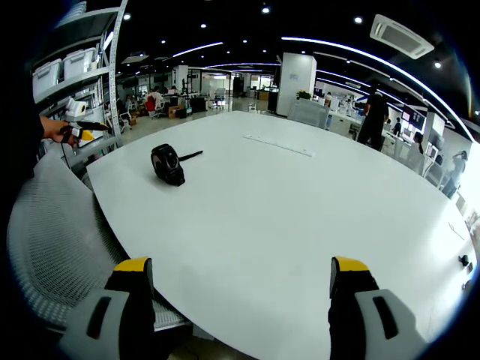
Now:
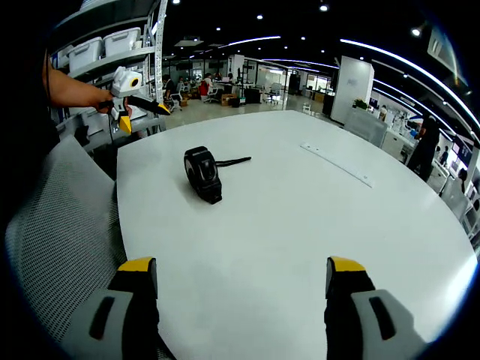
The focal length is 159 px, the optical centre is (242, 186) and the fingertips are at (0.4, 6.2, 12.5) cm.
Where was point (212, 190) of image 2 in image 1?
[177, 174]
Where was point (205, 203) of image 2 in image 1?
[172, 186]
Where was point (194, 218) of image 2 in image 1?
[164, 200]
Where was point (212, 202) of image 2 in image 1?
[178, 184]
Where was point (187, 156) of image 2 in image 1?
[153, 153]
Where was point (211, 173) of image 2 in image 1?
[174, 161]
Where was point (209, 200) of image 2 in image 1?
[175, 183]
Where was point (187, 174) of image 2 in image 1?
[154, 168]
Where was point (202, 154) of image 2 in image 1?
[165, 149]
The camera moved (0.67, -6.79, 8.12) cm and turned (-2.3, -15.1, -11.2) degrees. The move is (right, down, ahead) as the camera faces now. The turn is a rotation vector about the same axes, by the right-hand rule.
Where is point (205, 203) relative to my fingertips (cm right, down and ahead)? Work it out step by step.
In image 1: (172, 186)
Lens distortion: small
Corrected for the turn = (172, 186) rotated by (2.3, 15.1, 11.2) degrees = (219, 171)
Parallax in y = 171 - 203 = -32 px
Pixels from centre = 171 - 186 = -15 px
Depth = (focal length × move down - pixels from centre × move ahead) / parallax = (159 × (-6.79) - (-15) × 8.12) / (-32) = (-1079.61 - (-121.8)) / (-32) = -957.81 / (-32) = 29.9 cm
Right of the camera ≈ -7.1 cm
Down from the camera ≈ 3.3 cm
From the fingertips = (right, down, depth) - fingertips = (-7.1, 3.3, 29.9) - (0.4, 6.2, 12.5) = (-7.5, -2.9, 17.4) cm
Would closing now pinch that exact spot? no
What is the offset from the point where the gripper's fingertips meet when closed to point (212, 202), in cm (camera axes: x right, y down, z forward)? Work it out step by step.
In image 1: (178, 184)
Lens distortion: small
Corrected for the turn = (178, 184) rotated by (2.3, 15.1, 11.2) degrees = (225, 170)
Parallax in y = 170 - 202 = -32 px
Pixels from centre = 170 - 186 = -16 px
Depth = (focal length × move down - pixels from centre × move ahead) / parallax = (159 × (-6.79) - (-16) × 8.12) / (-32) = (-1079.61 - (-129.92)) / (-32) = -949.69 / (-32) = 29.7 cm
Right of the camera = (x - centre x) × depth / focal length = (212 - 242) × 29.7 / 159 = -5.6 cm
Down from the camera = (y - centre y) × depth / focal length = (202 - 186) × 29.7 / 159 = 3.0 cm
From the fingertips = (right, down, depth) - fingertips = (-5.6, 3.0, 29.7) - (0.4, 6.2, 12.5) = (-6.0, -3.2, 17.2) cm
Would closing now pinch that exact spot? no
